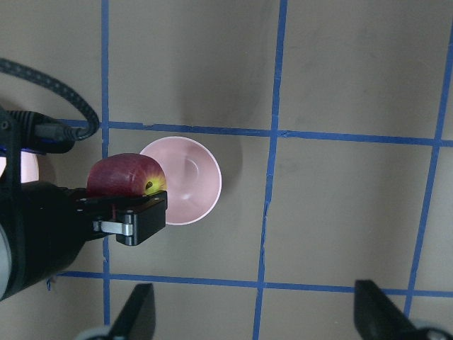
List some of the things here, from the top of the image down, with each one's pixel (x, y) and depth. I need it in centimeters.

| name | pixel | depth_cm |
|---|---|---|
| pink plate | [30, 168] | 47.9 |
| pink plate | [193, 176] | 48.9 |

